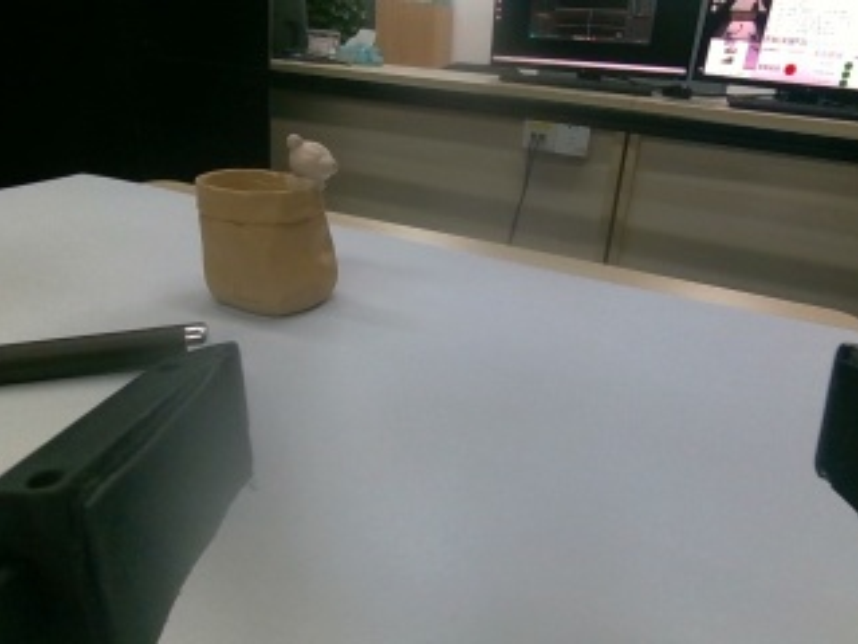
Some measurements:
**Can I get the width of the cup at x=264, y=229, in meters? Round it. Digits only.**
0.08

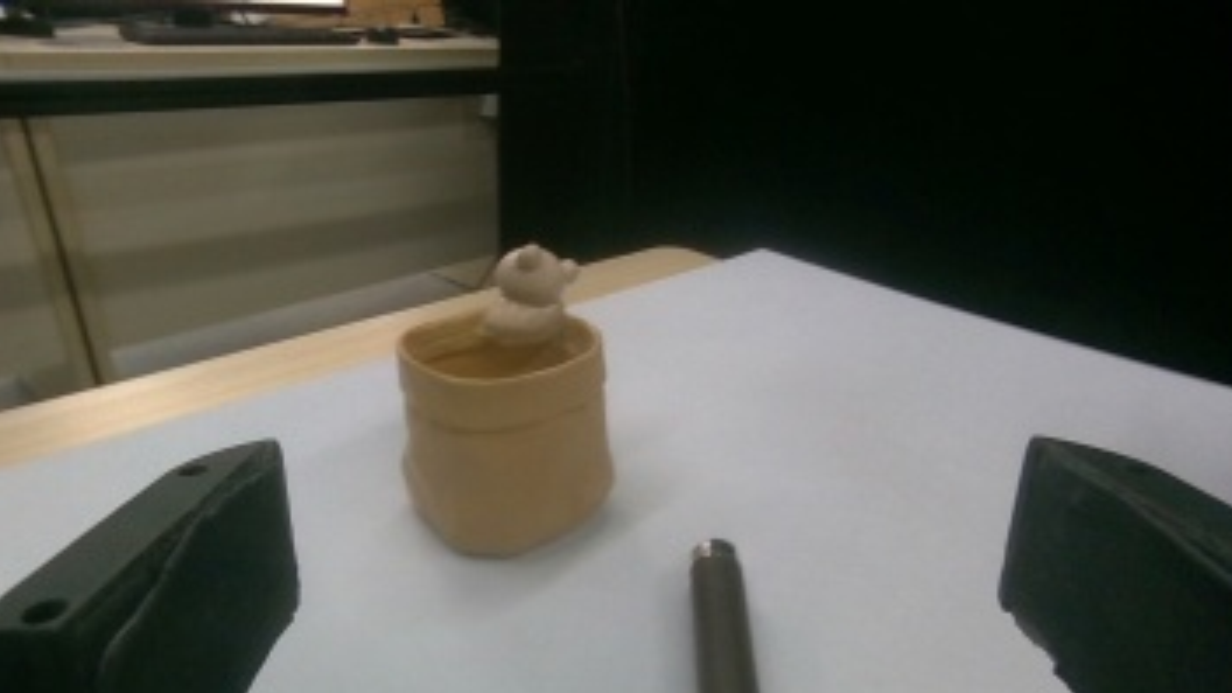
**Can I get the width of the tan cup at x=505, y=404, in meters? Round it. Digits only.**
0.07

